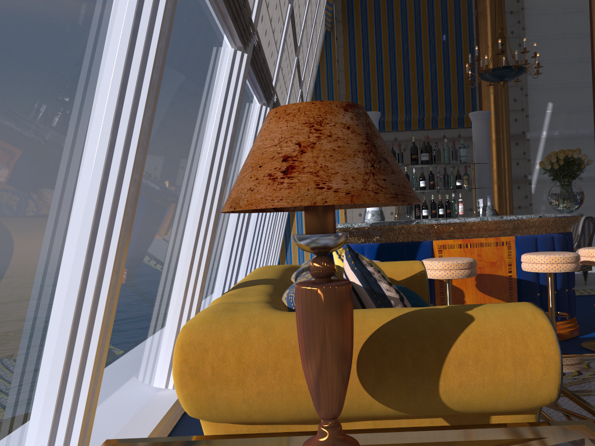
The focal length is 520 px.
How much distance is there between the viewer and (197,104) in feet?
68.5

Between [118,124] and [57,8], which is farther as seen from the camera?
[57,8]

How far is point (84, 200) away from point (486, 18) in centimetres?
850

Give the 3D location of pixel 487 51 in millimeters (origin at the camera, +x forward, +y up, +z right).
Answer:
(8895, 3048, 3091)

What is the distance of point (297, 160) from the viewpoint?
3.25 feet

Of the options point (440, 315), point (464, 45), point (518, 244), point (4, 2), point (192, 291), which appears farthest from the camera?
point (4, 2)

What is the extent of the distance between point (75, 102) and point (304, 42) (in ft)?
50.3

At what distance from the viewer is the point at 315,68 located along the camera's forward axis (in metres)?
10.5

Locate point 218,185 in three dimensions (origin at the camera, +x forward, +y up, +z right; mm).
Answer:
(3189, 266, -556)

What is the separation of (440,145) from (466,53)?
595 cm

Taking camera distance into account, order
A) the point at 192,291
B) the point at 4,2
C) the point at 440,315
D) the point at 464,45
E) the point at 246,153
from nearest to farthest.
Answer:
1. the point at 440,315
2. the point at 192,291
3. the point at 246,153
4. the point at 464,45
5. the point at 4,2

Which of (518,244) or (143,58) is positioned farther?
(518,244)

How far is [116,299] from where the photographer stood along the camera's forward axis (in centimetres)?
174

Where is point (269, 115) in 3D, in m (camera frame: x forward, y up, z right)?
(1.10, 0.24, -0.08)

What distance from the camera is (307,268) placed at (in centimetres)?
222

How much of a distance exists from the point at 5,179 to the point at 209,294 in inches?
326

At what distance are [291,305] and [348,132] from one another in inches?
29.5

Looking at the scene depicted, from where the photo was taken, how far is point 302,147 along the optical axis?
1.00 m

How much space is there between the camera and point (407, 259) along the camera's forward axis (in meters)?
4.07

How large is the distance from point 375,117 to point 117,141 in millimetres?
3948

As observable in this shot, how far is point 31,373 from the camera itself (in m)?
18.4

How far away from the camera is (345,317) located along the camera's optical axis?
1117 millimetres

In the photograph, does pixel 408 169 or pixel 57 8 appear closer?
pixel 408 169
